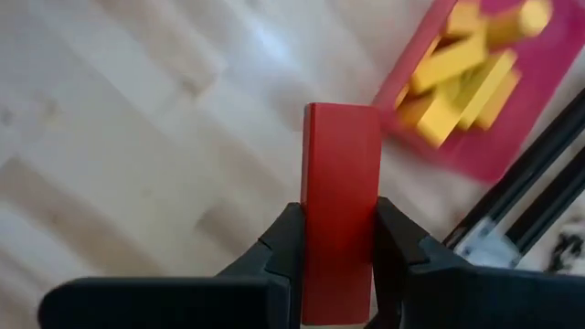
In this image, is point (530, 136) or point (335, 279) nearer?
point (335, 279)

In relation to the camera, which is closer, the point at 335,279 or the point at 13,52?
the point at 335,279

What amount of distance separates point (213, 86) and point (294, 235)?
9.01 inches

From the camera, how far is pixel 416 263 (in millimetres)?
63

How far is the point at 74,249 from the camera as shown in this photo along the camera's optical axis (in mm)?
265

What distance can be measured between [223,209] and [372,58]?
0.698ft

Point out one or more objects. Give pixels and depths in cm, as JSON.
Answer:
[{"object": "matt red block", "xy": [340, 210], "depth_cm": 9.3}]

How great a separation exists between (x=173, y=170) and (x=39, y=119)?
11.6cm

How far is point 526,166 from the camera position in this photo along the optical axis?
329 millimetres

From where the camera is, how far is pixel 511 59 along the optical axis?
0.910ft

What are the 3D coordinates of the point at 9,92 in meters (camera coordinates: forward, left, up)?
(0.244, 0.238, 0.060)

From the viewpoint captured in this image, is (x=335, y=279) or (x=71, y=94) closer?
(x=335, y=279)

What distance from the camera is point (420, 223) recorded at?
33.0 centimetres

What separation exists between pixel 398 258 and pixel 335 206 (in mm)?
29

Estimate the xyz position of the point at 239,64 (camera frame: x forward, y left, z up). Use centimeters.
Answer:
(27.6, 5.4, 9.5)

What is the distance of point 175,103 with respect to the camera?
269mm

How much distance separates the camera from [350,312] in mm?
96

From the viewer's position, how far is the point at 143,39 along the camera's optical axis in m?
0.26
